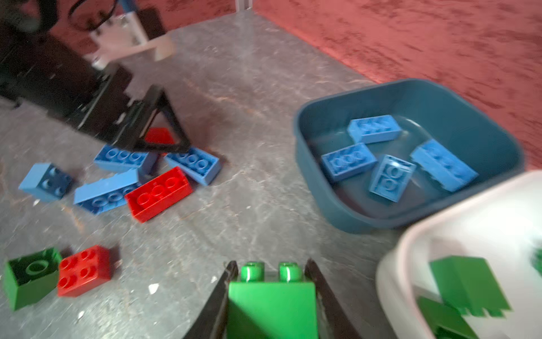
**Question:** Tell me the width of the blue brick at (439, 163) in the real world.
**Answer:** Just about 4.0cm.

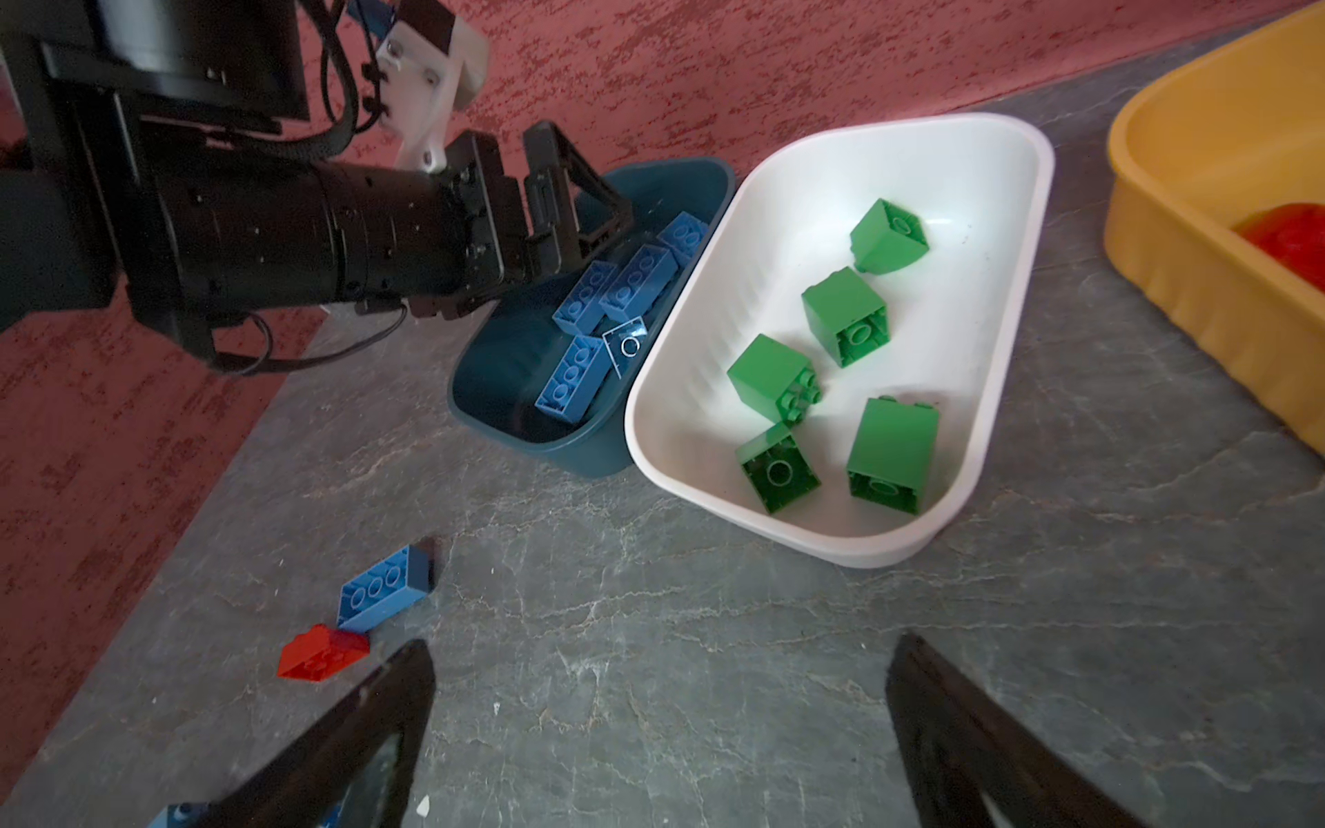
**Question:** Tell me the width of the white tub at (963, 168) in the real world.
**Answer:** Just about 17.2cm.

